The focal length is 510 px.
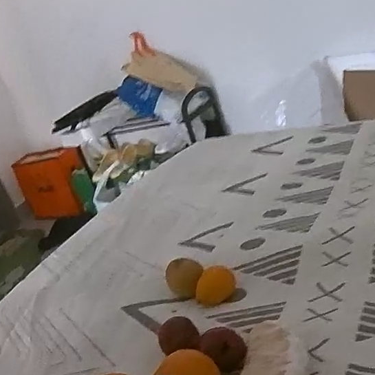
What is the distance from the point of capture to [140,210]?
505 millimetres

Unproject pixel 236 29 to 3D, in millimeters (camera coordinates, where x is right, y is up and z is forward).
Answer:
(161, 591, 1866)

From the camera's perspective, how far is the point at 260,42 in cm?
184.2

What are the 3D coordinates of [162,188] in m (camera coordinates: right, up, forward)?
(-0.026, -0.001, 0.537)

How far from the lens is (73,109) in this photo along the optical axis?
2.26 metres

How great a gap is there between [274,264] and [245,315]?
0.05 metres

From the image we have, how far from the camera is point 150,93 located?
194.0 cm

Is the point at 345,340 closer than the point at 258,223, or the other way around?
the point at 345,340

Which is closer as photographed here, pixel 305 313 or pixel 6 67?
pixel 305 313

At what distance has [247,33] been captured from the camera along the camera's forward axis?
1855mm

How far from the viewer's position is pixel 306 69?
1.66 meters

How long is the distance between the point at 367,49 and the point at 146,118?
0.86 metres

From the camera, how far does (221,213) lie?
17.09 inches

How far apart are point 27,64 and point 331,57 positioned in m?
1.56

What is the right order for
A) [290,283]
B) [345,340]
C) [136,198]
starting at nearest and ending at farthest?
[345,340] < [290,283] < [136,198]

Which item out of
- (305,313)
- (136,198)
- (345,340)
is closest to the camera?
(345,340)

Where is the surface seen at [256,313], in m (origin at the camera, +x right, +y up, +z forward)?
(0.040, -0.075, 0.300)

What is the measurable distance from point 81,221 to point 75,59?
0.76 m

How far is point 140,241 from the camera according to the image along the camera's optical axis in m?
0.44

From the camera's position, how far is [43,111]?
2614mm

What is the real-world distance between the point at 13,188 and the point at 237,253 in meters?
2.69

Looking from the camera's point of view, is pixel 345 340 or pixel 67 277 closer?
pixel 345 340

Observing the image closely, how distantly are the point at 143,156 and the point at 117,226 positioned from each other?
154.3cm
